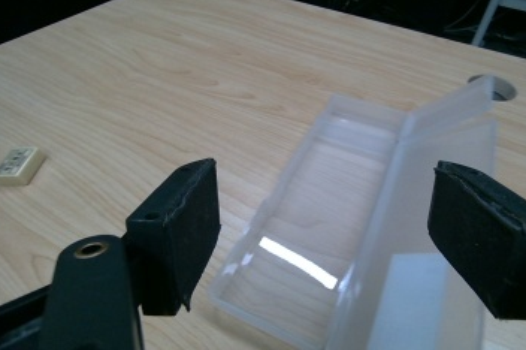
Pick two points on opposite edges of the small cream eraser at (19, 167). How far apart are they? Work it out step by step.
Actual size ≈ 2.6 cm
Opposite edges: (6, 157), (32, 177)
Size in the image = √((32 - 6)² + (177 - 157)²) = 33 px
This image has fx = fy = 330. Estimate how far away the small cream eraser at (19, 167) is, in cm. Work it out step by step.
Depth = focal length · actual size / size in the image = 330 · 2.6 / 33 = 26.0 cm
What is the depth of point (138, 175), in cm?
26.6
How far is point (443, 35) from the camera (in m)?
1.454
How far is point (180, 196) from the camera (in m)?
0.077
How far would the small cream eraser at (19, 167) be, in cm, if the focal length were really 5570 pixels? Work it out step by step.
Depth = focal length · actual size / size in the image = 5570 · 2.6 / 33 = 438.8 cm
